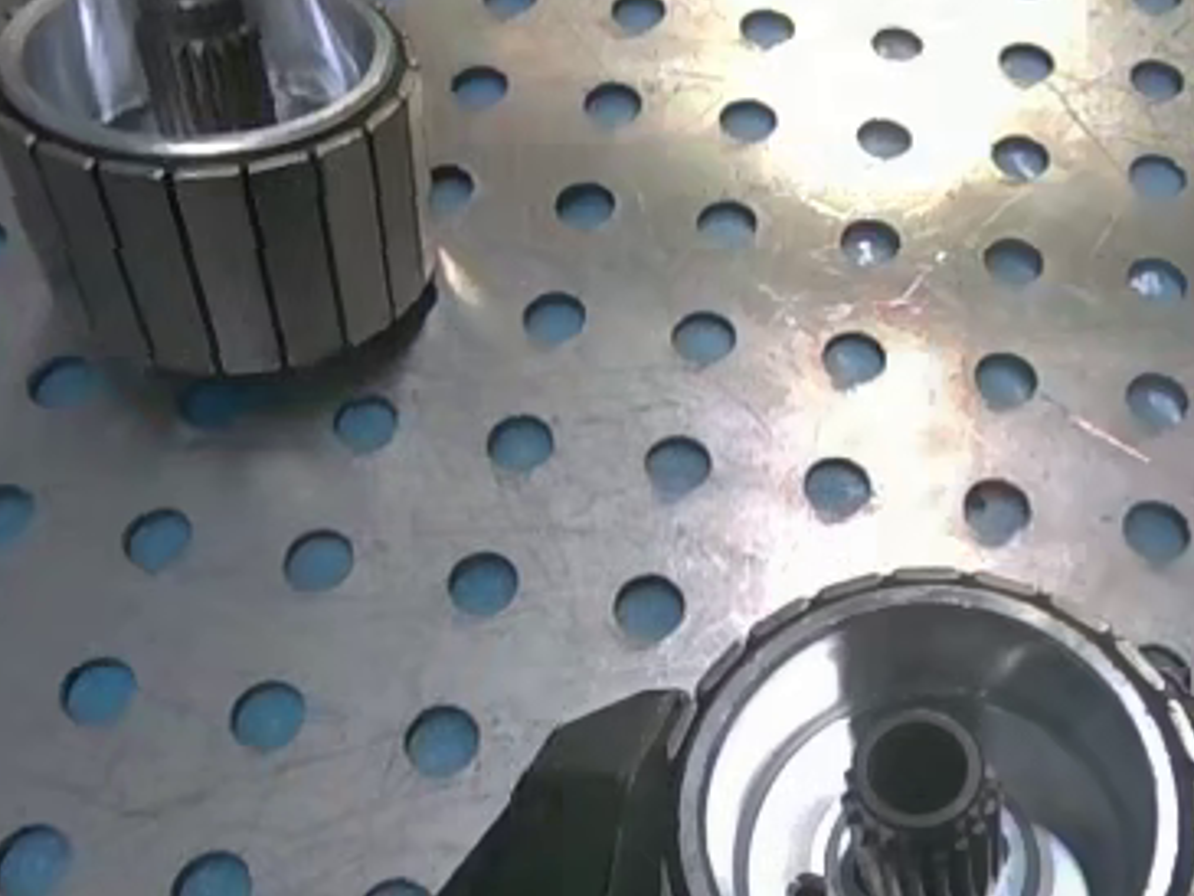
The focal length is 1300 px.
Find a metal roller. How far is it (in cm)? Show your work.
Pixel: (201, 122)
Edges: (17, 194), (416, 137)
Size in the image = √((416 − 17)² + (194 − 137)²) = 403 px
Physical size ≈ 3.3 cm
Depth = focal length × physical size / size in the image = 1300 × 3.3 / 403 = 10.6 cm
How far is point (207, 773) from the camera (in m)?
0.11
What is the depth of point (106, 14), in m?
0.11
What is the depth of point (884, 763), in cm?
8.7
